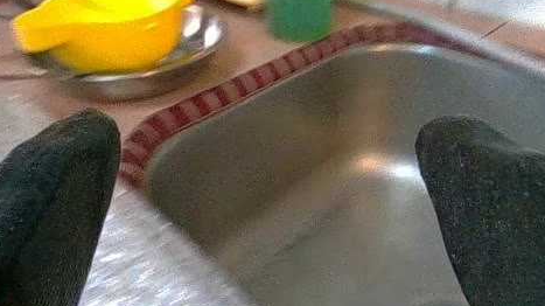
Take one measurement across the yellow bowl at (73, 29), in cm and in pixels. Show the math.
Physical span ≈ 11.7 cm
Endpoints: (14, 34), (181, 21)
Span in pixels = sqrt((181 - 14)^2 + (34 - 21)^2) = 168 px
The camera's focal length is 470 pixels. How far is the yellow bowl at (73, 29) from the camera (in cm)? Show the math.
Distance = focal length * physical span / span in pixels = 470 * 11.7 / 168 = 32.7 cm
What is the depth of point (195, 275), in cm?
17.5
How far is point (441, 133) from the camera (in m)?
0.093
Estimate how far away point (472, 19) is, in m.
0.454
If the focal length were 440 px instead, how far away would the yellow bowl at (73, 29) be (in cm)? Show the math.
Distance = focal length * physical span / span in pixels = 440 * 11.7 / 168 = 30.6 cm
